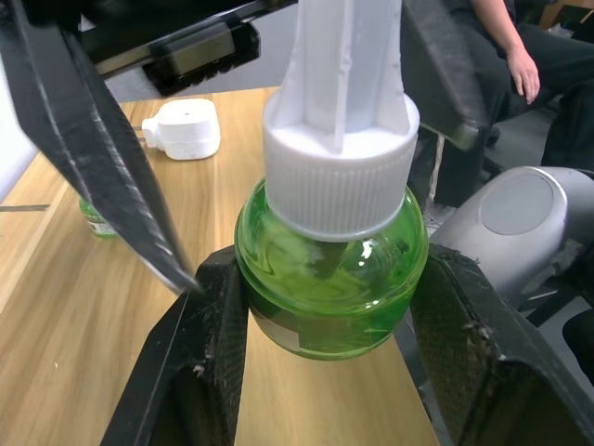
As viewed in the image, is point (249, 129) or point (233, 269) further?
point (249, 129)

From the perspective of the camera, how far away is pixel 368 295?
0.230 feet

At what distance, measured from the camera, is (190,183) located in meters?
0.339

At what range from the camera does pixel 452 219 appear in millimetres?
347

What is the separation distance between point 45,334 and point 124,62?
0.192 meters

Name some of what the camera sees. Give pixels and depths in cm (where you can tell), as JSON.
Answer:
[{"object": "white mosquito repellent heater", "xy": [182, 129], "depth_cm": 35.8}, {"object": "bottle", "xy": [329, 269], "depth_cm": 6.7}, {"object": "seated person", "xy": [521, 47]}]

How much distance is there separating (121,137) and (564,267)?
38.1 centimetres

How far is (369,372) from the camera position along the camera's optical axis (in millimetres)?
184

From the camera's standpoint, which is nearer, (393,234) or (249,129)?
(393,234)

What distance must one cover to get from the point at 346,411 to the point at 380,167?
15.1 cm

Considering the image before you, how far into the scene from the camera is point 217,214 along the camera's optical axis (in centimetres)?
29.6

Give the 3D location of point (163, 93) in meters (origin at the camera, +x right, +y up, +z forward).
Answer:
(-0.043, 0.042, 0.119)

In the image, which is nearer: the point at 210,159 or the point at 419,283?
the point at 419,283

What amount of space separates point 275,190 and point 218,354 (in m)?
0.029

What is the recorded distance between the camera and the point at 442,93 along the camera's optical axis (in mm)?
81

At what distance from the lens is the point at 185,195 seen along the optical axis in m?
0.322

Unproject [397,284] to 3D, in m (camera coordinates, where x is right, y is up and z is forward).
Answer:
(0.020, -0.012, 0.072)

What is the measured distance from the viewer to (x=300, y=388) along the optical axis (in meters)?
0.180
